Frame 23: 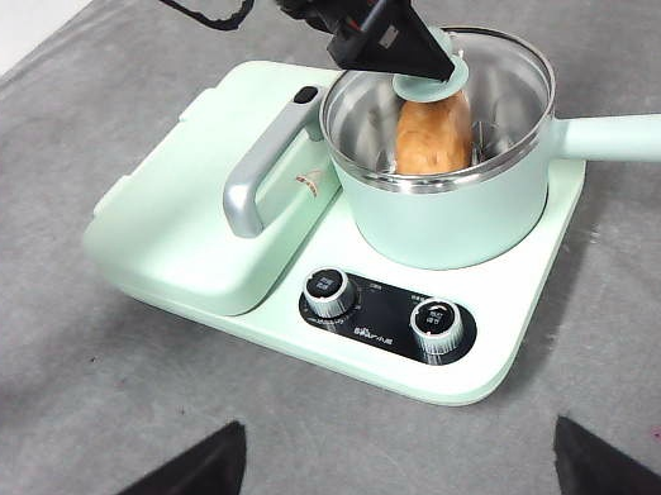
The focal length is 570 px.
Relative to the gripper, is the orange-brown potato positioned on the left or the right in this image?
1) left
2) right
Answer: 2)
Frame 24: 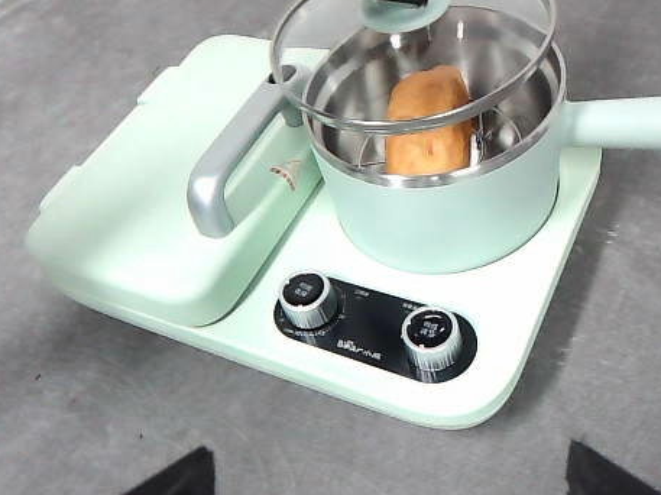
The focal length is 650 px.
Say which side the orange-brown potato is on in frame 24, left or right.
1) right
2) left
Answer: 1)
